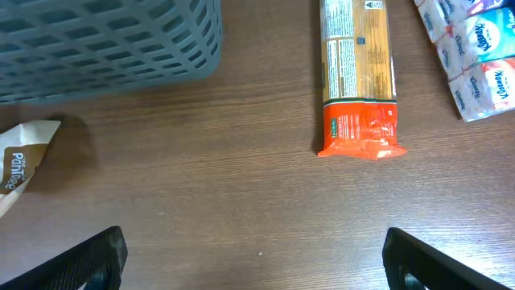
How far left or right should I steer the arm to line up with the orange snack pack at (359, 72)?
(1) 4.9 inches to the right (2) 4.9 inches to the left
1

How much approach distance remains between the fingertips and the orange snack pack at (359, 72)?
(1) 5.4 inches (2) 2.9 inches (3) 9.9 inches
3

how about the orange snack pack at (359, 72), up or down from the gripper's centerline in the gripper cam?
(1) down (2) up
2

